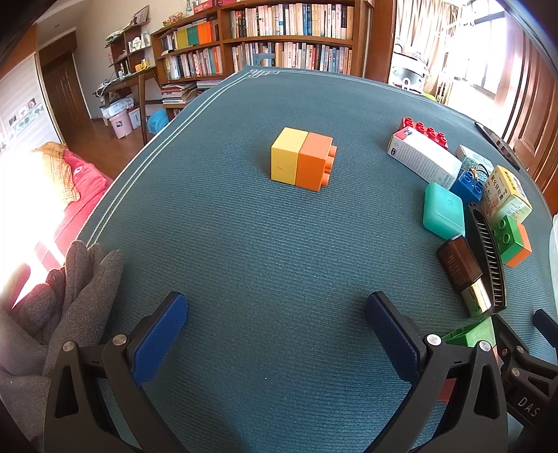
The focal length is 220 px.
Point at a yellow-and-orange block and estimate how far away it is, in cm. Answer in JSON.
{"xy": [303, 156], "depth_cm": 14.0}
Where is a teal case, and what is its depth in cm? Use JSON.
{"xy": [442, 217], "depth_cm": 12.3}
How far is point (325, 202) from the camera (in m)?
0.151
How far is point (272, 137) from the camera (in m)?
0.206
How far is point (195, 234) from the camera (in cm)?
13.8
